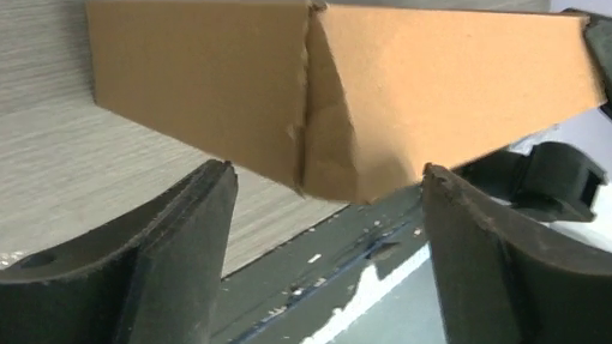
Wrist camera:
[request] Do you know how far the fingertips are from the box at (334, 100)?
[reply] 2.2 cm
